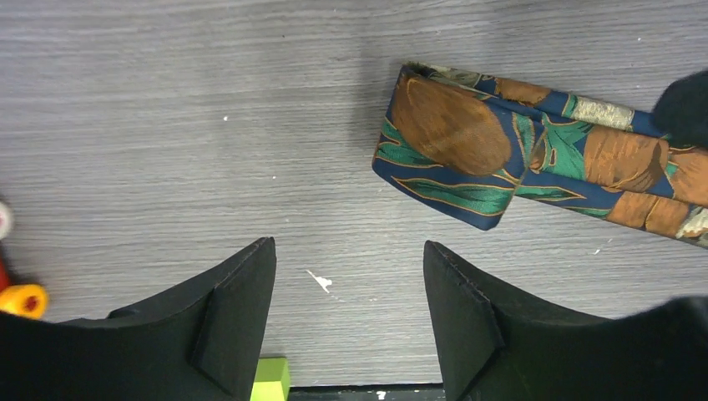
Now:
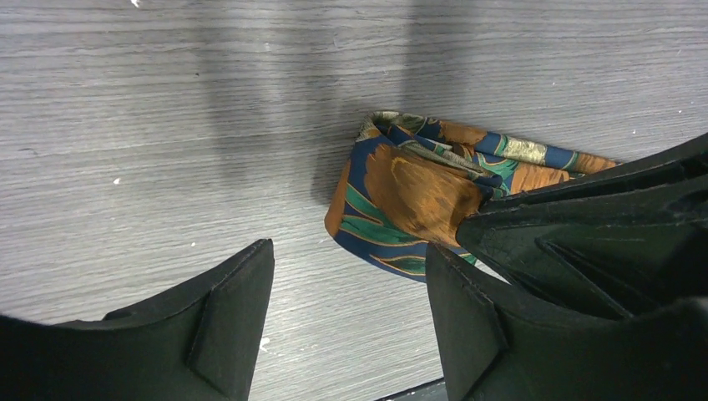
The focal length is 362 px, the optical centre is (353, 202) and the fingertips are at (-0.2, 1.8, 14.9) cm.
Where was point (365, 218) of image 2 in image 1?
[389, 141]
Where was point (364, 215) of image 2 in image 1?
[389, 139]
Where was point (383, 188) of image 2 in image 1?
[402, 111]
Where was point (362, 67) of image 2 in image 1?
[416, 27]
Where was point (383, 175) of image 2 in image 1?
[402, 100]
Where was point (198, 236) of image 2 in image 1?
[277, 170]
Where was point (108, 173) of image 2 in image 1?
[220, 111]
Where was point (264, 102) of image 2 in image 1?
[332, 58]
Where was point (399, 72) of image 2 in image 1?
[451, 31]
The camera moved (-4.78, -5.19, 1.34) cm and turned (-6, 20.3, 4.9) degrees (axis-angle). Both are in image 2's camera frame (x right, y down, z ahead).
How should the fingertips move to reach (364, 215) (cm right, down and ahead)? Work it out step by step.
Match in image 1: (389, 139)
Lens distortion: small
Corrected for the turn = (389, 139) rotated by (6, -20.3, -4.9) degrees = (250, 99)
Parallax in y = 99 - 215 = -116 px
Pixels from centre = 99 - 202 = -103 px
Depth = (focal length · move down - pixels from centre · move ahead) / parallax = (362 · (-5.19) - (-103) · 1.34) / (-116) = (-1878.78 - (-138.02)) / (-116) = -1740.76 / (-116) = 15.0 cm
Right of the camera = (x - centre x) · depth / focal length = (364 - 353) · 15.0 / 362 = 0.5 cm
Down from the camera = (y - centre y) · depth / focal length = (215 - 202) · 15.0 / 362 = 0.5 cm
Offset = (right, down, depth) - fingertips = (0.5, 0.5, 15.0) - (-0.2, 1.8, 14.9) = (0.7, -1.3, 0.1) cm
Between the fingers? maybe
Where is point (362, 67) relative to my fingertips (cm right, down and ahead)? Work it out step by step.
Match in image 1: (416, 27)
Lens distortion: small
Corrected for the turn = (416, 27) rotated by (6, -20.3, -4.9) degrees = (268, -24)
Parallax in x = 268 - 362 = -94 px
Pixels from centre = 268 - 353 = -85 px
Depth = (focal length · move right - pixels from centre · move ahead) / parallax = (362 · (-4.78) - (-85) · 1.34) / (-94) = (-1730.36 - (-113.9)) / (-94) = -1616.46 / (-94) = 17.2 cm
Right of the camera = (x - centre x) · depth / focal length = (362 - 353) · 17.2 / 362 = 0.4 cm
Down from the camera = (y - centre y) · depth / focal length = (67 - 202) · 17.2 / 362 = -6.4 cm
Offset = (right, down, depth) - fingertips = (0.4, -6.4, 17.2) - (-0.2, 1.8, 14.9) = (0.6, -8.2, 2.3) cm
Between the fingers? no
